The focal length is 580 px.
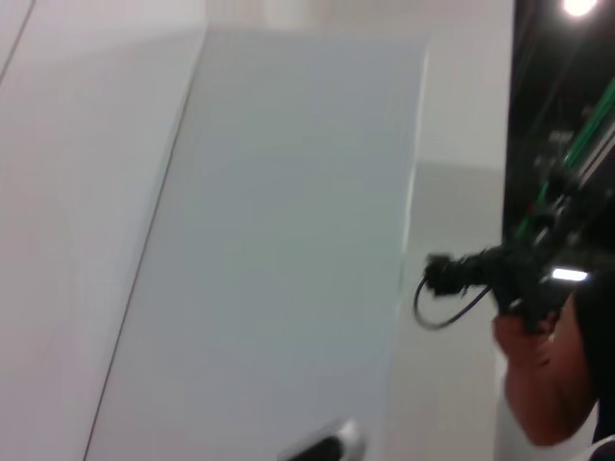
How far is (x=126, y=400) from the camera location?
0.814 metres

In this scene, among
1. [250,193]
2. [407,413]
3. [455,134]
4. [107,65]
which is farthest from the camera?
[455,134]

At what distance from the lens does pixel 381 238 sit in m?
0.894

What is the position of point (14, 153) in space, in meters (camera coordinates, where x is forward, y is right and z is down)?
(0.589, -0.285, -0.080)

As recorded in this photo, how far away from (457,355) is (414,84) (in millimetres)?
1253

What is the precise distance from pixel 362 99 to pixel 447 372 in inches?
49.98

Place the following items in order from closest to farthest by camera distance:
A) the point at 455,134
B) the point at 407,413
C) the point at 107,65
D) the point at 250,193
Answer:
the point at 107,65, the point at 250,193, the point at 407,413, the point at 455,134

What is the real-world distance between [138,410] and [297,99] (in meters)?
0.546

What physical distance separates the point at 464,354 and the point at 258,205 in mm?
1322

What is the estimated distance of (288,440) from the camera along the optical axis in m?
0.785

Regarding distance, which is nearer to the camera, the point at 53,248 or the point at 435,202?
the point at 53,248

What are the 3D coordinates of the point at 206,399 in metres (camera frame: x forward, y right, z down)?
(0.810, -0.131, 0.229)

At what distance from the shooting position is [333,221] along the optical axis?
905 millimetres

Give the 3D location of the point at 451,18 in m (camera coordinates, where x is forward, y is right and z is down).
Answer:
(2.550, 0.647, -0.929)

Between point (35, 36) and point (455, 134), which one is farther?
point (455, 134)

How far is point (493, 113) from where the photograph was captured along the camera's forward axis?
2.356 m

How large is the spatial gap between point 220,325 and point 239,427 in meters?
0.145

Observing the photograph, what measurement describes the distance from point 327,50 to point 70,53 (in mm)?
482

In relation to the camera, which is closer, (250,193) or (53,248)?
(53,248)

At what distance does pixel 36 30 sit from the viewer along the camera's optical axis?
23.83 inches

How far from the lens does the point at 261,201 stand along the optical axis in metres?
0.921

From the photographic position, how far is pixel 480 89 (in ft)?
7.870

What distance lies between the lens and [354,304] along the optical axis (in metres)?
0.855
